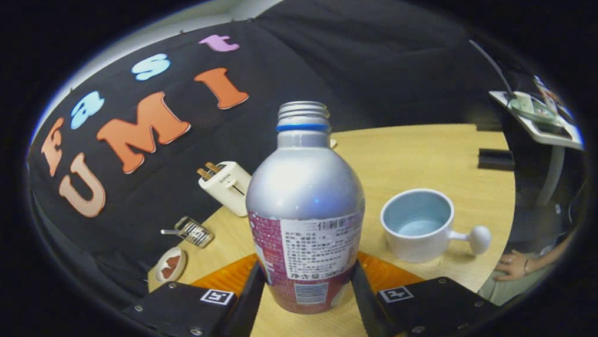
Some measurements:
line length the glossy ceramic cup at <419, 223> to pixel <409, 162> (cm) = 17.2
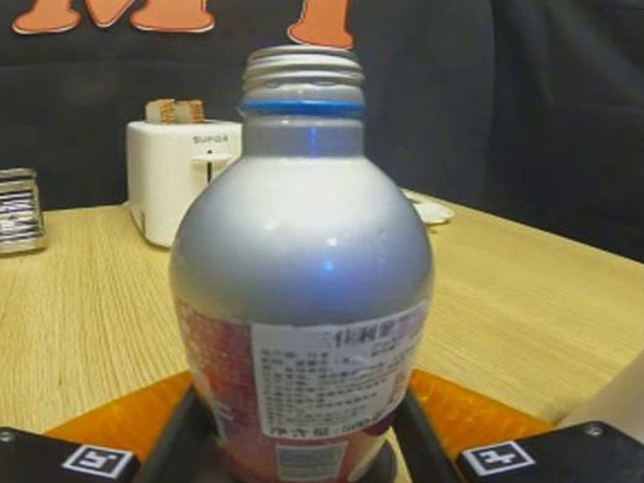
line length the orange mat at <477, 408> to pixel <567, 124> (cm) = 84.0
